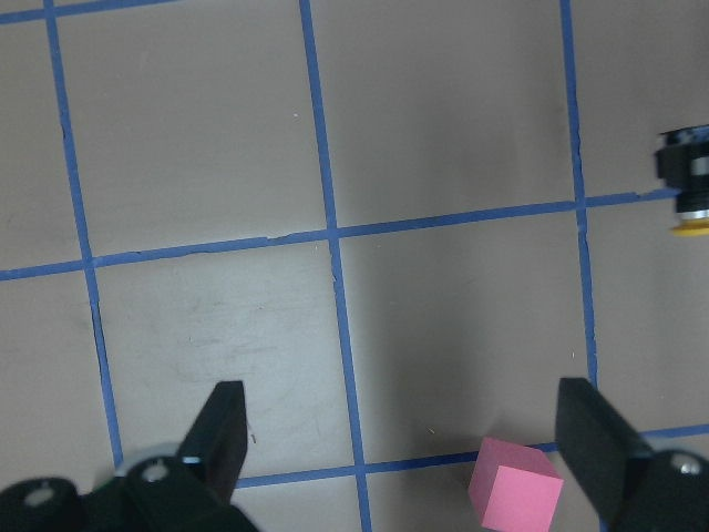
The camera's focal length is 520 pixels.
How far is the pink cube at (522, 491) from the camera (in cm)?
45.5
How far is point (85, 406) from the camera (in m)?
0.509
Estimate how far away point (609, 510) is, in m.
0.105
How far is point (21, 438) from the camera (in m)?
0.511
